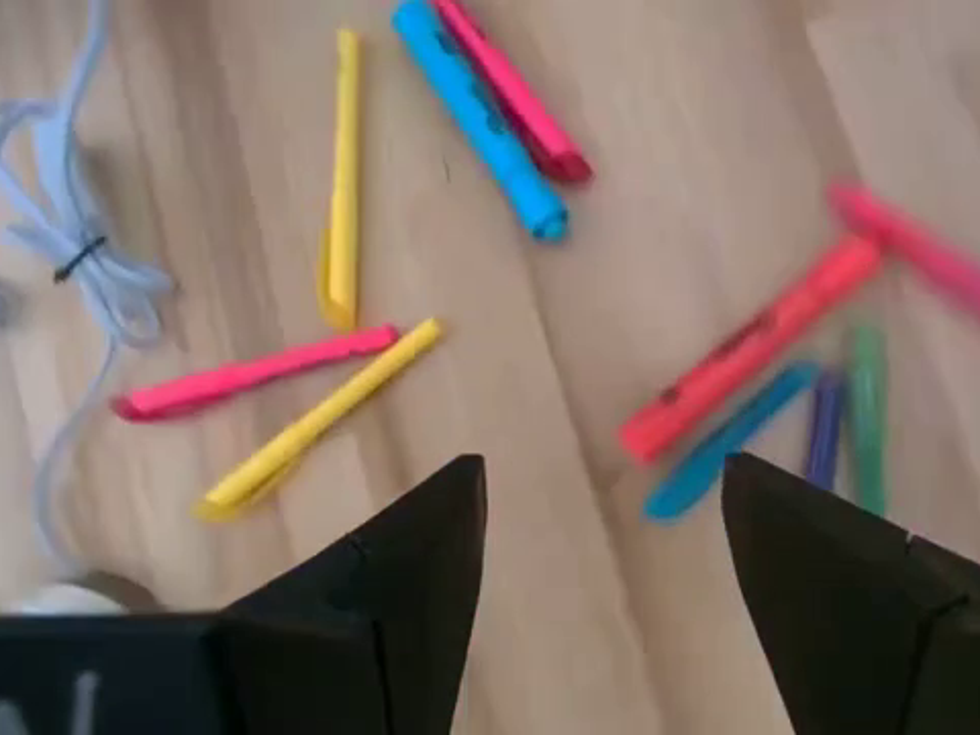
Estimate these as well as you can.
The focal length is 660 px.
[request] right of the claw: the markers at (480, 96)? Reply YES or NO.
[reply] NO
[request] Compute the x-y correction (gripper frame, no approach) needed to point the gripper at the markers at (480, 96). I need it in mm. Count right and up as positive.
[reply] -40, 70
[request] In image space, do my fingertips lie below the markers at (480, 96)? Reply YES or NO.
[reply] YES
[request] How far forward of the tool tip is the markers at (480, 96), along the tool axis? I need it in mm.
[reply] 198
